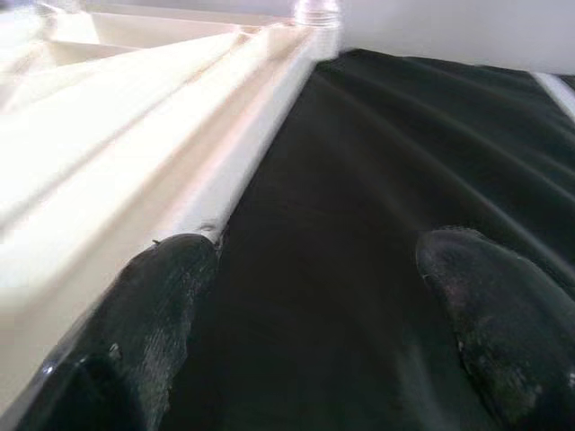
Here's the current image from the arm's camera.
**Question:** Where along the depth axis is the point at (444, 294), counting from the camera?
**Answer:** That's 86 millimetres.

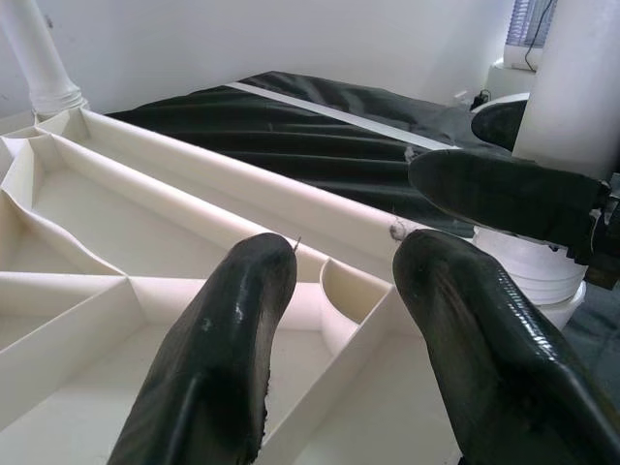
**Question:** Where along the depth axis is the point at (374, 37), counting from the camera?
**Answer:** That's 816 millimetres.

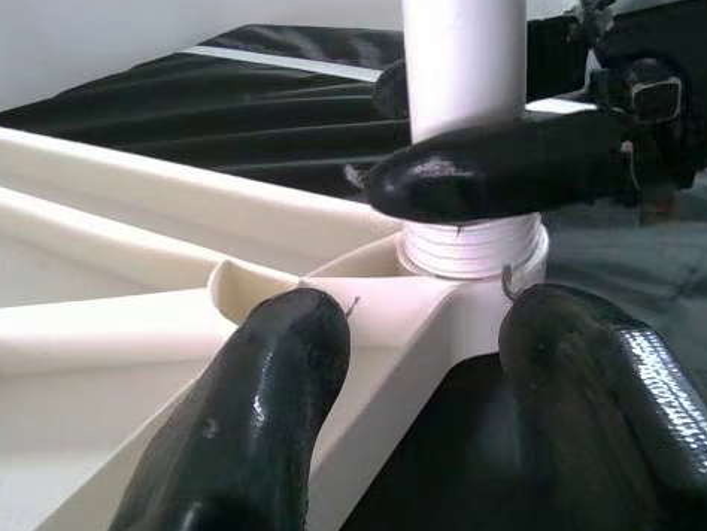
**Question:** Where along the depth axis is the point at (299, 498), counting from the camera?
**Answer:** That's 66 millimetres.

